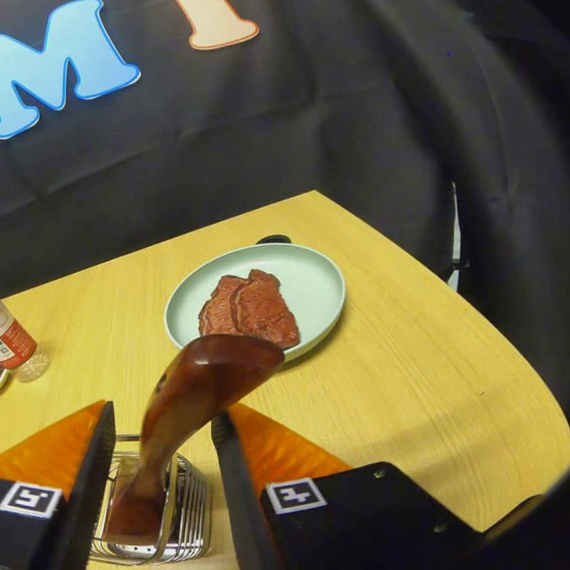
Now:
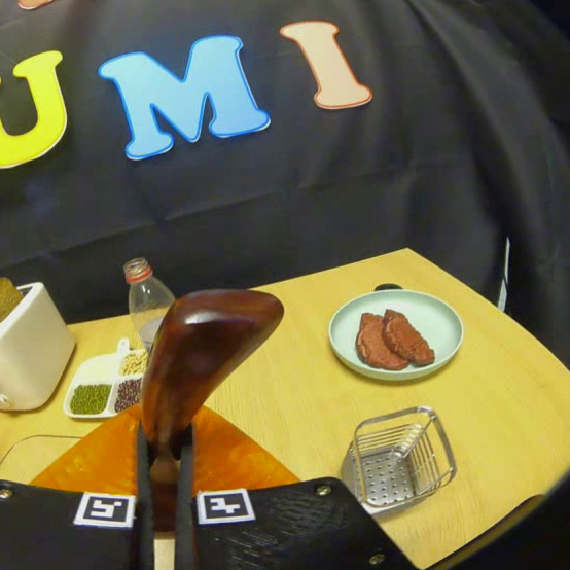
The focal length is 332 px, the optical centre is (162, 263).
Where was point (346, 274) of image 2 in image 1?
[232, 227]
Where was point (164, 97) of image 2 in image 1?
[24, 72]
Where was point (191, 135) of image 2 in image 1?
[57, 103]
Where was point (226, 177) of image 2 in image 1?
[94, 140]
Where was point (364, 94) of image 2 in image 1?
[249, 28]
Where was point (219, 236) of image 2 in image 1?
[97, 203]
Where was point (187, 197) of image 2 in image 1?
[58, 167]
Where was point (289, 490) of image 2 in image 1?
on the gripper
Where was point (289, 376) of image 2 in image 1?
[124, 357]
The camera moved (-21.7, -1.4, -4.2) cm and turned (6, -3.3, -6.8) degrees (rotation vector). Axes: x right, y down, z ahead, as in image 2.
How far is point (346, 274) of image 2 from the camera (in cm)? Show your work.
Match in image 1: (232, 227)
Lens distortion: too large to triangulate
Depth by eye ≈ 60.4 cm
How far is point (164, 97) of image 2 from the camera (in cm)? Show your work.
Match in image 1: (24, 72)
Lens distortion: too large to triangulate
Depth by eye ≈ 66.3 cm
